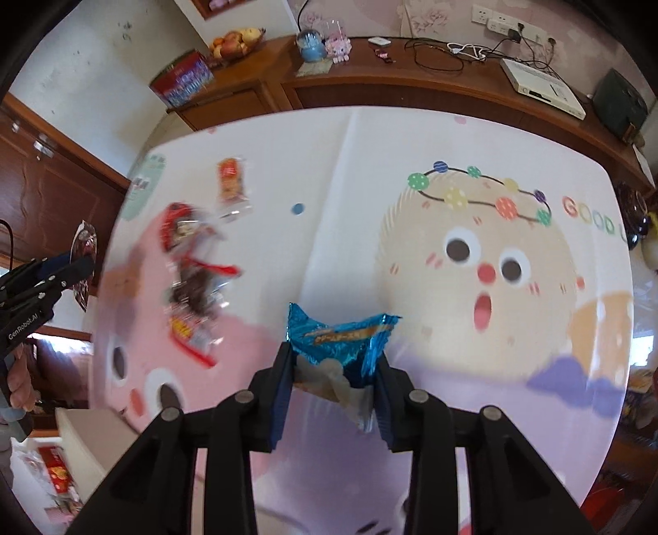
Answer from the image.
What distance is there between the surface at (257, 147) and the surface at (522, 335) (millimetres)?
289
Please report the distance between the lens and the cartoon tablecloth located at (370, 255). In millimetres, please.
174
At what distance from the camera does the surface at (522, 335) appear (millimetres)?
136
What's the z-distance of the surface at (257, 147) from the camera (millimetres)?
226
From where this photo was taken, how far away is the surface at (406, 356) (millimetres)?
154
Depth estimate for the surface at (360, 385), please. In millimetres, please.
102
Please estimate how far the cartoon tablecloth located at (370, 255) lies from the surface at (337, 482). In millimetres, please.
170
